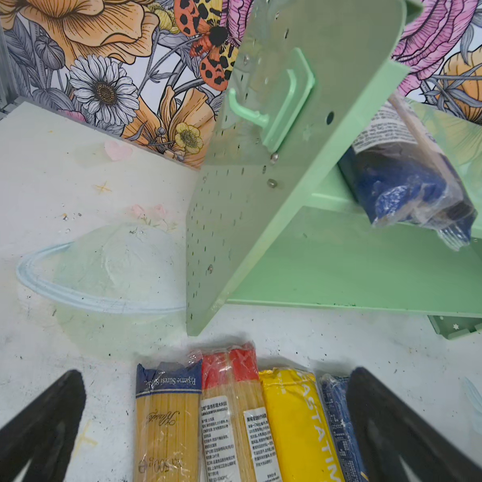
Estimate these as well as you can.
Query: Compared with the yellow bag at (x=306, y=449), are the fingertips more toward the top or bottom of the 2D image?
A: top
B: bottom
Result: A
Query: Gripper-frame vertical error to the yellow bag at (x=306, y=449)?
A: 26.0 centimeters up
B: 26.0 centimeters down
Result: B
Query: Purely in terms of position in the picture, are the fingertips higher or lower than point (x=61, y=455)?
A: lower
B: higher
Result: B
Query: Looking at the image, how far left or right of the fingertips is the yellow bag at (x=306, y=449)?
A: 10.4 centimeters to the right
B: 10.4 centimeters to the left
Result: A
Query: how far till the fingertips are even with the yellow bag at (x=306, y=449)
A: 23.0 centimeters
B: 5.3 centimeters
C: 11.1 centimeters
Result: C
